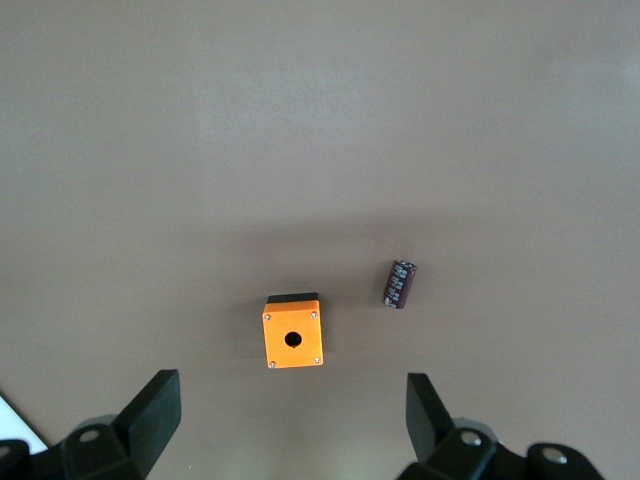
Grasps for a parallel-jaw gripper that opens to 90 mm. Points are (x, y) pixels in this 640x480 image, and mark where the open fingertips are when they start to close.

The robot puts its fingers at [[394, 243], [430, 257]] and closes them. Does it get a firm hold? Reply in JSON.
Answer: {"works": false, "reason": "misses"}

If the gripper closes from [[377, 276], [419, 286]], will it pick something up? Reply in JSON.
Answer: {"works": true}

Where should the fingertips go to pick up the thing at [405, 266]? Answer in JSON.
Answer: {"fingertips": [[381, 278], [414, 286]]}

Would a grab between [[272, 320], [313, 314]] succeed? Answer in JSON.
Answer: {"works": false, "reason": "too_narrow"}

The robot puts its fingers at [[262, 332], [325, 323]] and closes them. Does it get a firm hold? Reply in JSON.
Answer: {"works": true}

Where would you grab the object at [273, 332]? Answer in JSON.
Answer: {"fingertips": [[260, 331], [327, 326]]}

